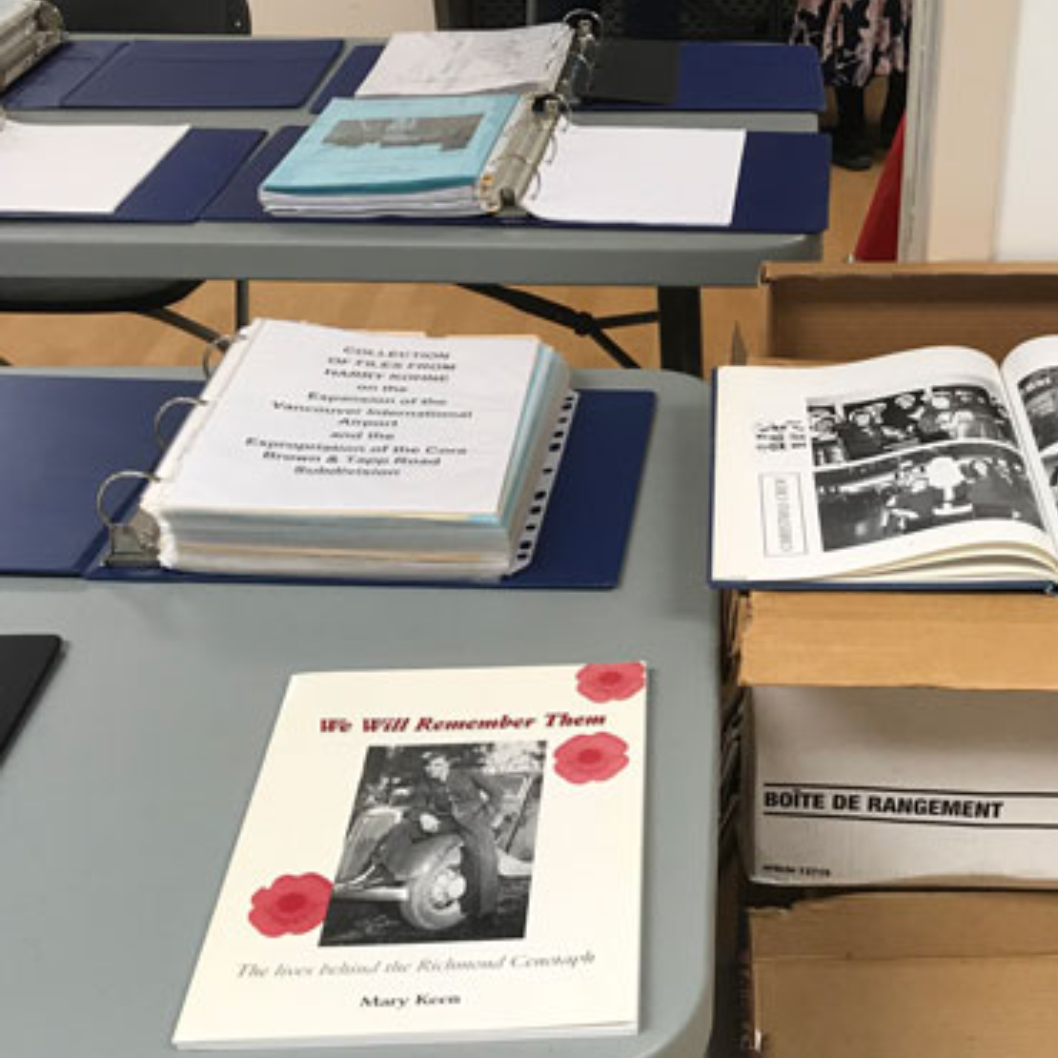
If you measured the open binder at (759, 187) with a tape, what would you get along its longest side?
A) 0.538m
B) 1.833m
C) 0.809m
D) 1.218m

A) 0.538m

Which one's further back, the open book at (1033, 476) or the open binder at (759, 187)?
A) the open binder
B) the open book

A) the open binder

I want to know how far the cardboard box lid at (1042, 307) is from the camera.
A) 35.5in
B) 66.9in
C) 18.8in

B) 66.9in

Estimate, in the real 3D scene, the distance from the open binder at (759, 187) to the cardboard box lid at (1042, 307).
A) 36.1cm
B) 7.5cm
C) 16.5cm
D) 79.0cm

A) 36.1cm

